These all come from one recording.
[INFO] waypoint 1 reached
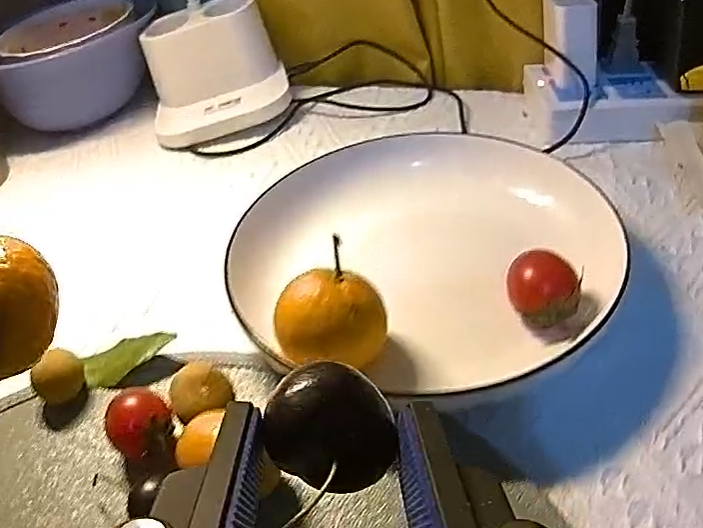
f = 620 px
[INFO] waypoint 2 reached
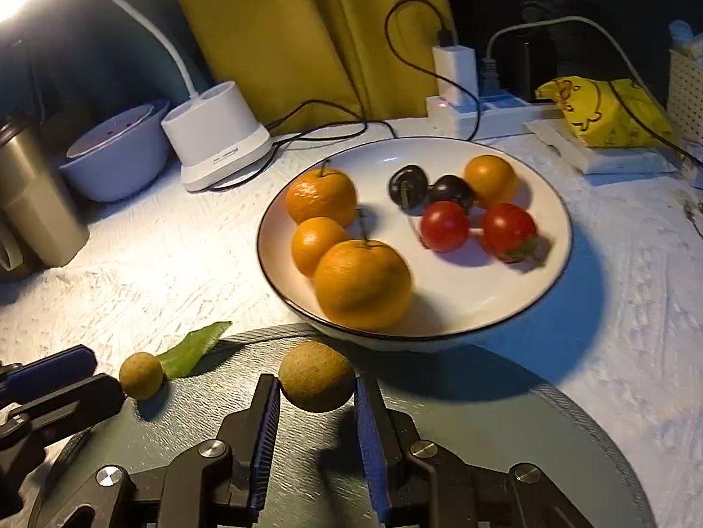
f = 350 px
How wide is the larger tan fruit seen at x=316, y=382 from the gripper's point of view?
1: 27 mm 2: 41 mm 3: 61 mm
1: 27 mm
